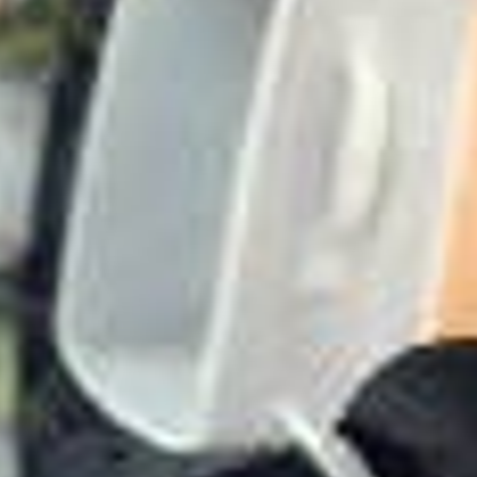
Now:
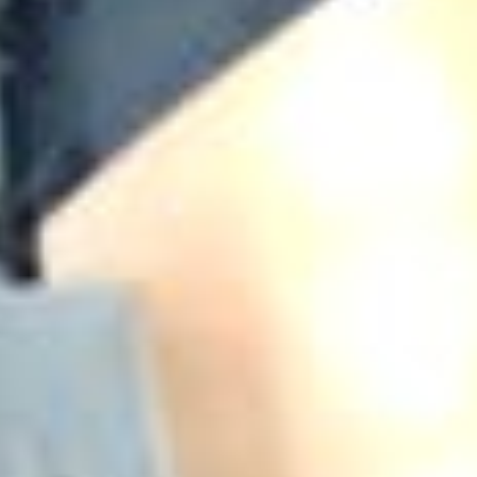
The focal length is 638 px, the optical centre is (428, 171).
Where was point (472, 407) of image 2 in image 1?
out of view
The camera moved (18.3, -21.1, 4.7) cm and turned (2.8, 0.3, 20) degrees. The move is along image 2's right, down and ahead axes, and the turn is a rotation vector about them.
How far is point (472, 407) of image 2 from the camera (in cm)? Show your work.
In image 1: out of view, so can't triangulate
Depth by eye ~ 24.7 cm
